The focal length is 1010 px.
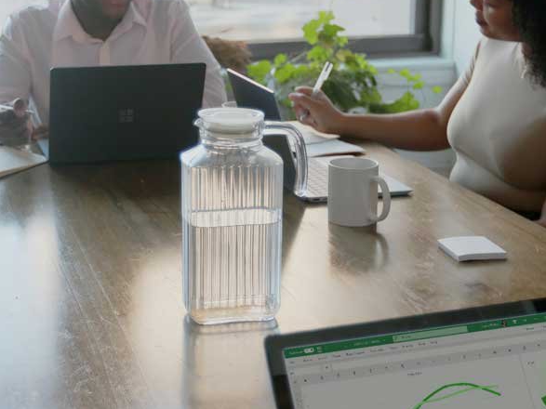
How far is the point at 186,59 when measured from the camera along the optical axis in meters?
2.72

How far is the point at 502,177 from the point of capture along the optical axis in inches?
86.5

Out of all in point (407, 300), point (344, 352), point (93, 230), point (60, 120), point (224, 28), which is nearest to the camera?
point (344, 352)

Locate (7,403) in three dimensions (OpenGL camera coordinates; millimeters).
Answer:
(-291, -219, -1110)

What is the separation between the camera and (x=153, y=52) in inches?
106

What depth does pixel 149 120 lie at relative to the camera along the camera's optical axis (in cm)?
218

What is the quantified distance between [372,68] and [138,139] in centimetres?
153

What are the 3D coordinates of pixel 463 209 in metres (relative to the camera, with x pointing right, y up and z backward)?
(0.35, -0.01, -1.92)

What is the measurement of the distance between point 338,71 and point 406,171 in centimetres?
120

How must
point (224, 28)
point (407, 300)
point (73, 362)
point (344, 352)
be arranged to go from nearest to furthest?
point (344, 352)
point (73, 362)
point (407, 300)
point (224, 28)

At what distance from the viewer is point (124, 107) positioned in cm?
215

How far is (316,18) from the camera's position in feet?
12.2

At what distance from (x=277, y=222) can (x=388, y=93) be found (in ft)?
8.56

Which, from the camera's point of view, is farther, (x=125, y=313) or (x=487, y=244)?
(x=487, y=244)

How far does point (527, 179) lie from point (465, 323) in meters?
1.29

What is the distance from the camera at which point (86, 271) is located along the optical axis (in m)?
1.54

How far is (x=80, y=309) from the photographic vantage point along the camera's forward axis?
4.57 ft

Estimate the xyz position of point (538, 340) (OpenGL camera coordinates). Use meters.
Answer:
(0.23, -0.12, -0.93)

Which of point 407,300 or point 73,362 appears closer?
point 73,362

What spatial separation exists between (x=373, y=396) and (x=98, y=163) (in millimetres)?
1425

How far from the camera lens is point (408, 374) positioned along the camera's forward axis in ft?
2.88

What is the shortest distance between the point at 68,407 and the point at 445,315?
45 centimetres

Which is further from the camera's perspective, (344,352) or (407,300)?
(407,300)
